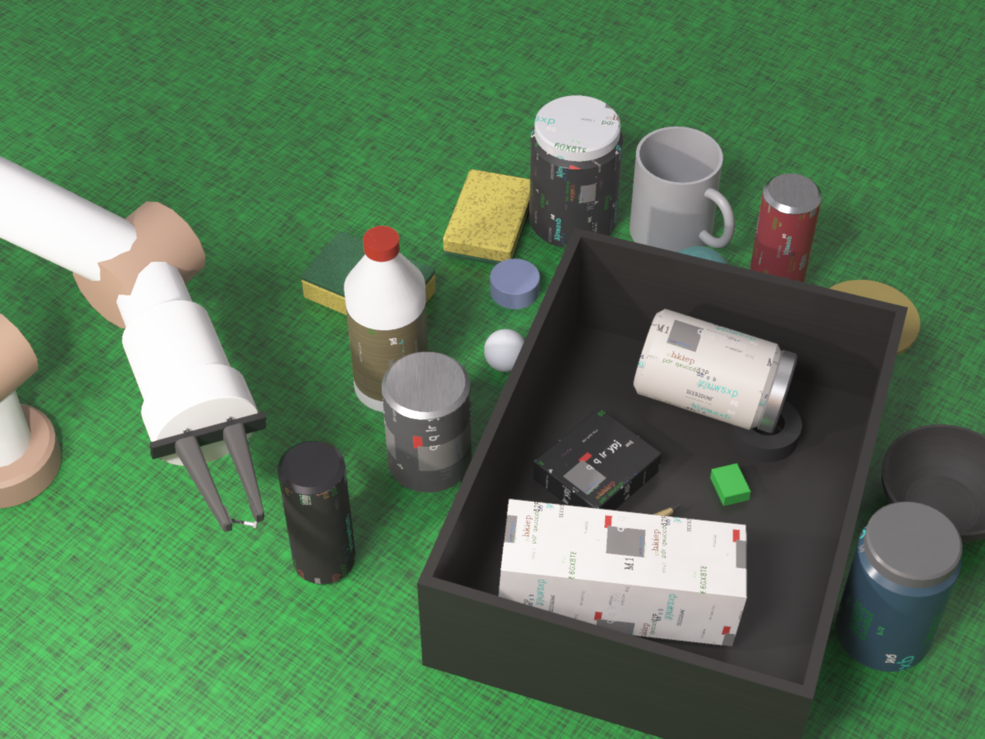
- the mug at (678, 204) camera distance: 1.55 m.
- farther of the can at (317, 511) and the cylinder at (515, 283): The cylinder.
- point (267, 25) distance to camera: 1.85 m.
- distance between the can at (317, 511) and the cylinder at (515, 283): 0.37 m.
